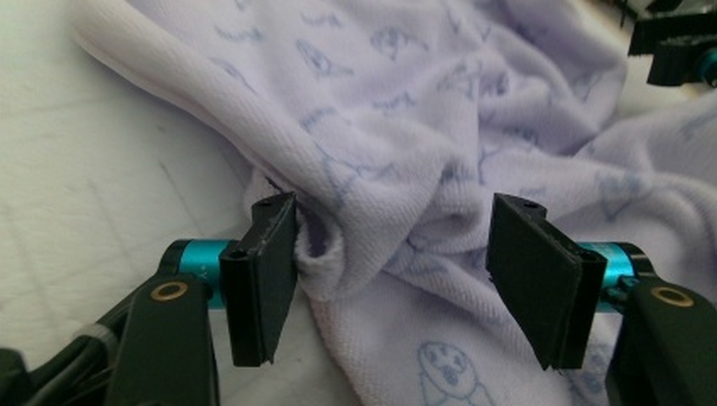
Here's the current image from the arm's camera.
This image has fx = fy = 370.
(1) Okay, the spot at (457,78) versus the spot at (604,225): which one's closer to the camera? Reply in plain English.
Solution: The spot at (604,225) is closest.
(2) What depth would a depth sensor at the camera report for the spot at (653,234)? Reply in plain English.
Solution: The depth is 14.6 centimetres.
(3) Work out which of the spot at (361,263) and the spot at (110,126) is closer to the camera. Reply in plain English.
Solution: Should be the spot at (361,263).
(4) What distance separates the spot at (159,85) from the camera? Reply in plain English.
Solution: It's roughly 10.8 centimetres from the lens.
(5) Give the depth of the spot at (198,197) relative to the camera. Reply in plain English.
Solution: 11.7 centimetres.
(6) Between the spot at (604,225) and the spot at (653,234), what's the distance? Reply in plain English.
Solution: I'd say 1.9 centimetres.
